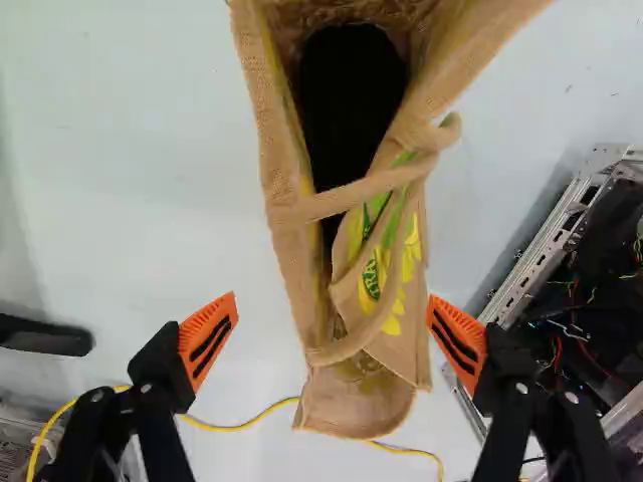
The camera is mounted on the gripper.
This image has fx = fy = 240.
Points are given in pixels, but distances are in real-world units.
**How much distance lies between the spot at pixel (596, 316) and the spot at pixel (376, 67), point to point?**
55.7 cm

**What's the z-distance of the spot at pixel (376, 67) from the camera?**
35.8 cm

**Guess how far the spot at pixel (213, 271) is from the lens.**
52.6 cm

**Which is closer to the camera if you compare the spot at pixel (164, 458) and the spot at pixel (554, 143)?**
The spot at pixel (164, 458)

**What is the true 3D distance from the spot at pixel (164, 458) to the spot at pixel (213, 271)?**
49.0 cm

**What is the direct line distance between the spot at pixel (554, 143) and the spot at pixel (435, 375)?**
61.5 cm

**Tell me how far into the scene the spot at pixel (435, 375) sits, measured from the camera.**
67.7 cm

